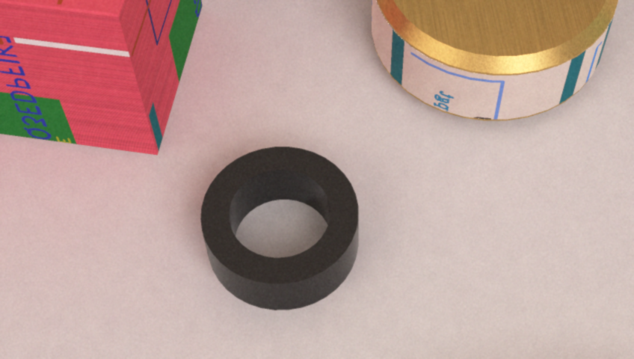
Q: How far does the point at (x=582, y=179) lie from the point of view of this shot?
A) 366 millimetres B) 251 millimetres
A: A) 366 millimetres
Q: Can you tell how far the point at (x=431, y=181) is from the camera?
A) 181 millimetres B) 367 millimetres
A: B) 367 millimetres
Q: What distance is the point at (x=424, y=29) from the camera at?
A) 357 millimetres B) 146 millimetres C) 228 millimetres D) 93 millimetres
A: A) 357 millimetres
